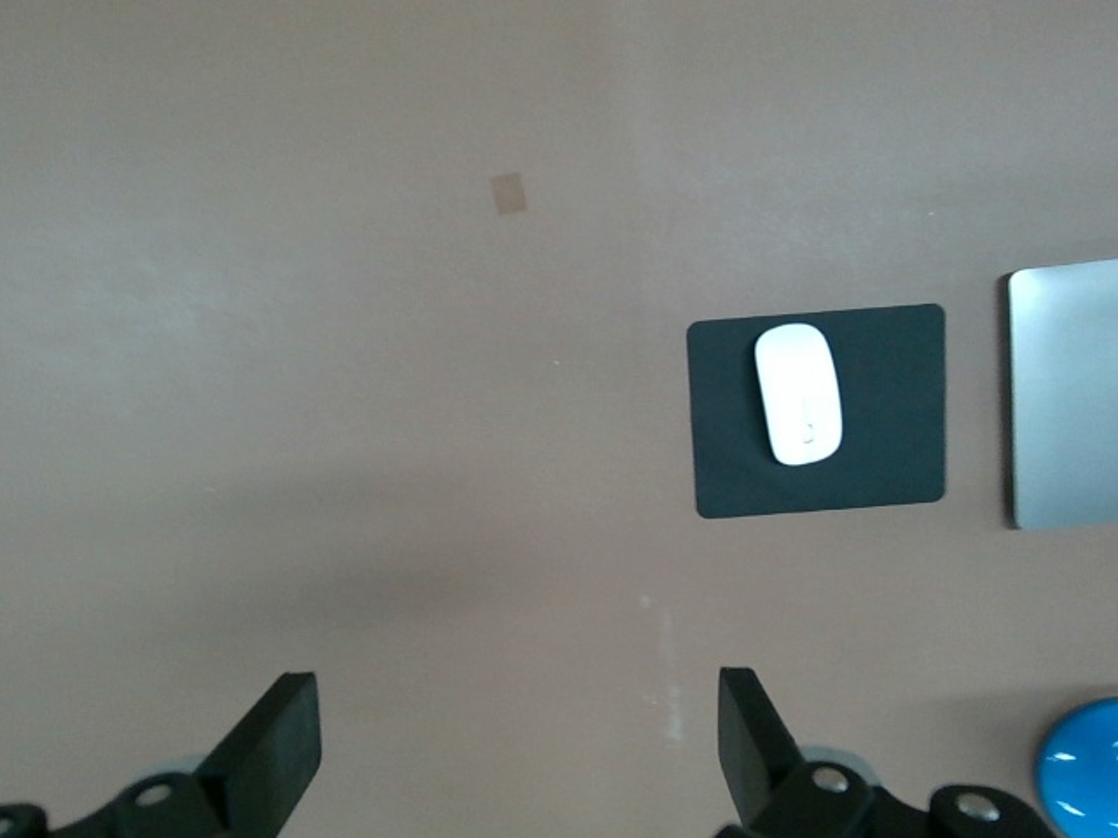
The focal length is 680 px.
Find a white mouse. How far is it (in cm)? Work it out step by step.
Location: (799, 395)
Opposite edges: (787, 323), (812, 461)
Size in the image = sqrt((812 - 787)^2 + (461 - 323)^2) = 140 px
Real size ≈ 11.1 cm
Depth = focal length * real size / size in the image = 680 * 11.1 / 140 = 53.9 cm
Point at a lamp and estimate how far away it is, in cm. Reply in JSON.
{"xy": [1083, 769], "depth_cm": 57.8}
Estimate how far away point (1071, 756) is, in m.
0.577
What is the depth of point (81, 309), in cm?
54.1
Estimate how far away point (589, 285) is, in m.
0.534
